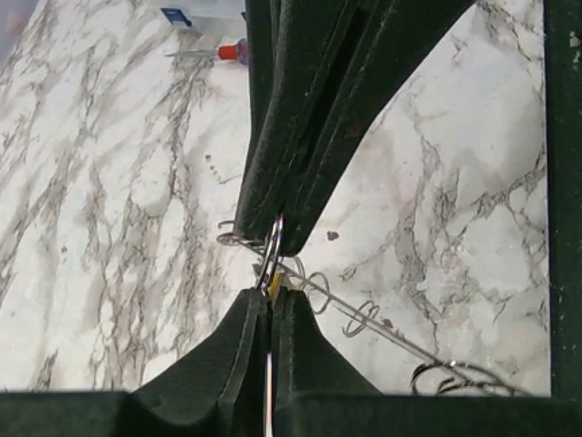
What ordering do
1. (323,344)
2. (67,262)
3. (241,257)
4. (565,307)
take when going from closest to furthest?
1. (323,344)
2. (565,307)
3. (241,257)
4. (67,262)

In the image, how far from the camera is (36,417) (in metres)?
0.033

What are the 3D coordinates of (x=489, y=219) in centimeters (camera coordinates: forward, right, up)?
(32.6, 12.4, -0.1)

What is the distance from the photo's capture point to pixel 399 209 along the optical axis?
35.8 centimetres

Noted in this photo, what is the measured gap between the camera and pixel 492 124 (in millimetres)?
358

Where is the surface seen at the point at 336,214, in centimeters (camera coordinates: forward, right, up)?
(37.9, 3.3, 0.3)

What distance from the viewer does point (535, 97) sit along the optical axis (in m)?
0.354

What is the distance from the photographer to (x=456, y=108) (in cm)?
37.8

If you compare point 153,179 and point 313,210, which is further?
point 153,179

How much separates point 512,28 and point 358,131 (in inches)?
13.35

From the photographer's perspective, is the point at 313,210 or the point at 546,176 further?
the point at 546,176

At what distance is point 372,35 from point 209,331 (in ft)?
1.021

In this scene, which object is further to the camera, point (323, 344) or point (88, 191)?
point (88, 191)

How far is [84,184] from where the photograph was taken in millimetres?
534

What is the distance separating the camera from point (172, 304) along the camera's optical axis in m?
0.406

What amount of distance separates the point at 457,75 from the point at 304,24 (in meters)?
0.323

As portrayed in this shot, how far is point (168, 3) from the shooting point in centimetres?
54.7

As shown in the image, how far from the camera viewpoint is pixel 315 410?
0.035m

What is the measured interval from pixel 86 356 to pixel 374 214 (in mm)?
255

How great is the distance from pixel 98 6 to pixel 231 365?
2.427 feet

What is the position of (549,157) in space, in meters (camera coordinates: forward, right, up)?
(0.338, 0.167, 0.039)

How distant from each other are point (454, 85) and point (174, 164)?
252 millimetres

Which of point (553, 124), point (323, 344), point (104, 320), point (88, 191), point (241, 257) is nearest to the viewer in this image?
point (323, 344)
